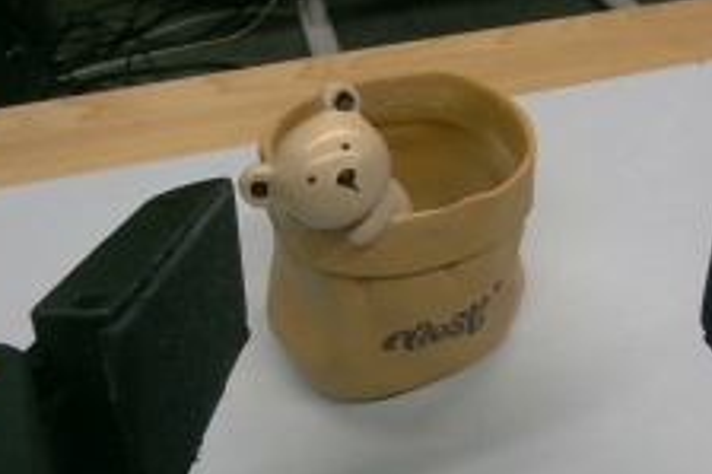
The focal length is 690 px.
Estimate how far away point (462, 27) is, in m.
1.696
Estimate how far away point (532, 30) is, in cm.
43.4
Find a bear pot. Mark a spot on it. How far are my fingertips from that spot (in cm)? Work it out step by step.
Where the fingertips would meet: pixel (456, 225), depth ≈ 10.8 cm
Bear pot: pixel (405, 246), depth ≈ 18.0 cm
Forward = object depth - fingertip depth = 18.0 - 10.8 = 7.2 cm
Right of the fingertips ≈ -1.0 cm
Down from the fingertips ≈ 0.2 cm
Total distance = √(forward² + right² + down²) = √(7.2² + (-1.0)² + 0.2²) = 7.3 cm
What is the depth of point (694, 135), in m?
0.326
